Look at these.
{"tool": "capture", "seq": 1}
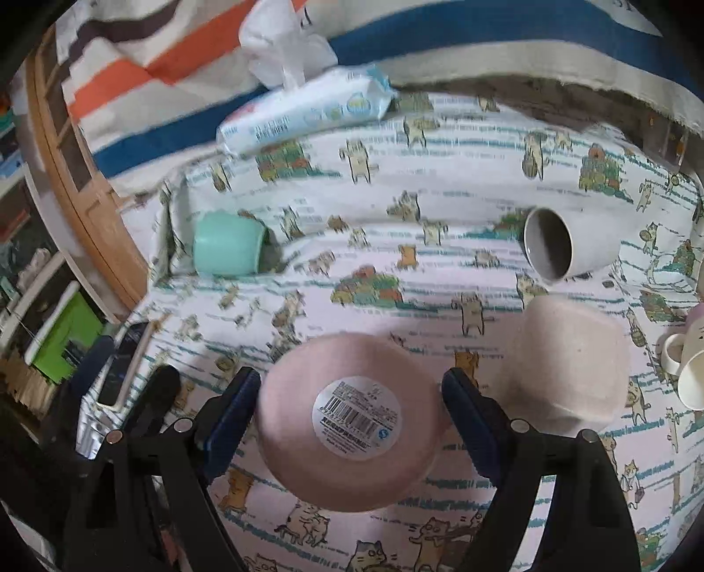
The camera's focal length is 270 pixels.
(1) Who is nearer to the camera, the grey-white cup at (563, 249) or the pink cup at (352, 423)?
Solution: pink cup
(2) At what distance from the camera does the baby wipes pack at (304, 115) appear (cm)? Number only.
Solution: 24
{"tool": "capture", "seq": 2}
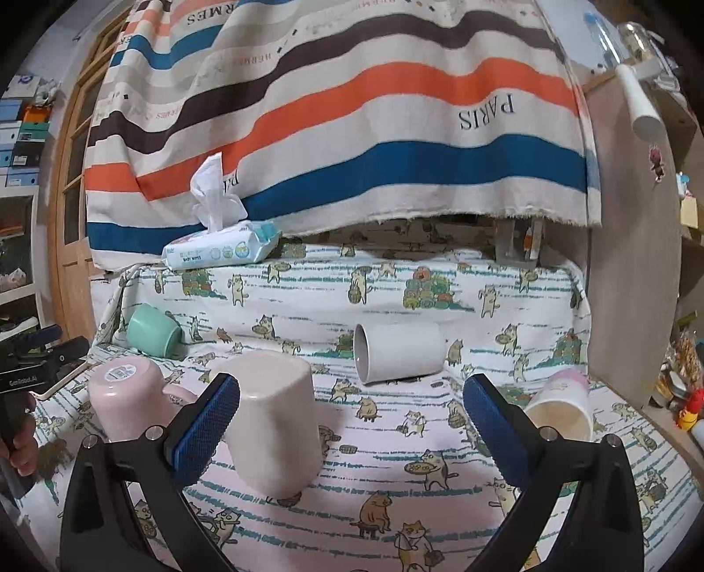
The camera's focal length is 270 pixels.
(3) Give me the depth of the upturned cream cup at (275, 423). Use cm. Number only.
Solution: 16
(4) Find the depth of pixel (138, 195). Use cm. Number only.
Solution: 40
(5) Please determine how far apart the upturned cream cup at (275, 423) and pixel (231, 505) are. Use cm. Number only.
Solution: 10
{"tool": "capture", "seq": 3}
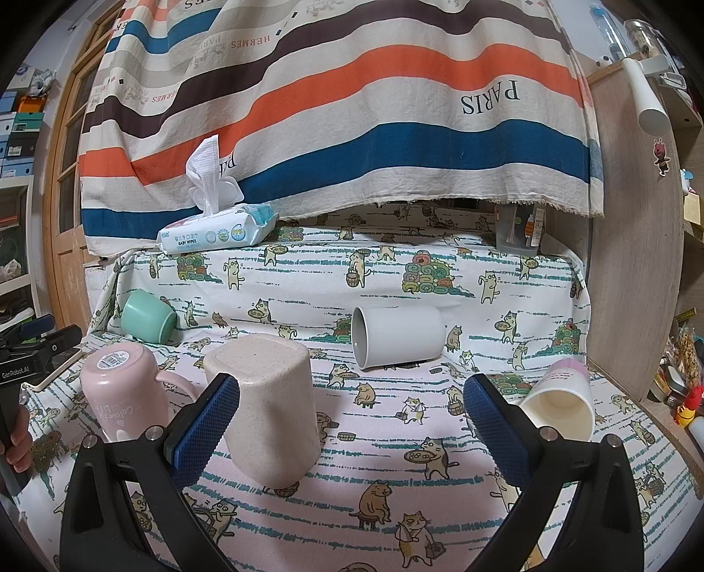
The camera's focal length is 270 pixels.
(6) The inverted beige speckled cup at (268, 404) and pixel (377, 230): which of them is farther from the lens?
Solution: pixel (377, 230)
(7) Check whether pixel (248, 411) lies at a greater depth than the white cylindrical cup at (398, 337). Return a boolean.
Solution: false
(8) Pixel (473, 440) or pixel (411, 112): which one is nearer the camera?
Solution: pixel (473, 440)
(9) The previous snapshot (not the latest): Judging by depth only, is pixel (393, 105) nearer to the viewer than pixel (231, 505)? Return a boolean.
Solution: false
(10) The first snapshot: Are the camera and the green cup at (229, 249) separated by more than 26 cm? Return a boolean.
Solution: true
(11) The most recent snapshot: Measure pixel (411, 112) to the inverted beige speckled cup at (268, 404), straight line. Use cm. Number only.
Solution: 38
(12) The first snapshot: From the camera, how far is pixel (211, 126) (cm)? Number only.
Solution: 31
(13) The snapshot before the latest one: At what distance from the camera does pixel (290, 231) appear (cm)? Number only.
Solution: 49
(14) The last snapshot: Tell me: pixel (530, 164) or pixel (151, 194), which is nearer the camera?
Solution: pixel (530, 164)
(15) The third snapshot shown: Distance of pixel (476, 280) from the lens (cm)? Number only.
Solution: 37
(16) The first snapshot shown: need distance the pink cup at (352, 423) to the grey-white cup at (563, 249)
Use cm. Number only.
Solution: 32
